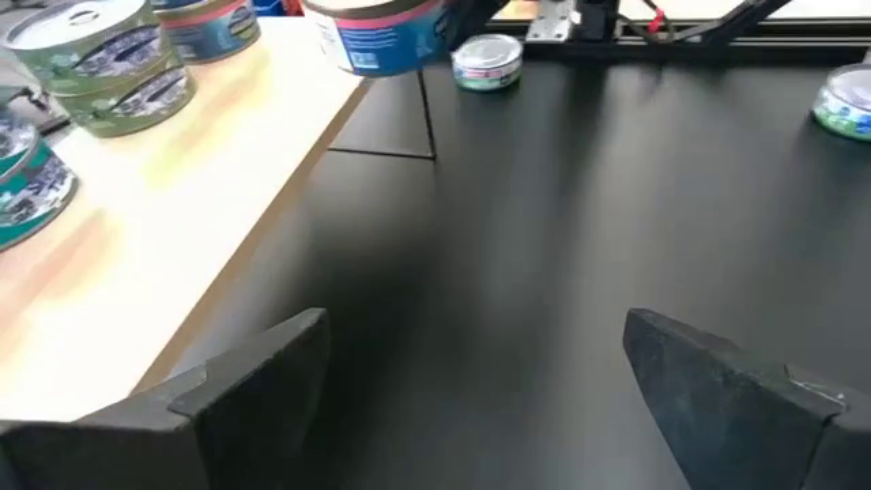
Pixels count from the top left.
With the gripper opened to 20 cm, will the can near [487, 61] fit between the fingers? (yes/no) Yes.
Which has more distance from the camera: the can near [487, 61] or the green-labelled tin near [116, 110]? Measured from the camera, the farther of the green-labelled tin near [116, 110] and the can near [487, 61] is the can.
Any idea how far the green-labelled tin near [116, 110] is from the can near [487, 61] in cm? The straight-line distance between the green-labelled tin near [116, 110] and the can near [487, 61] is 38.6 cm.
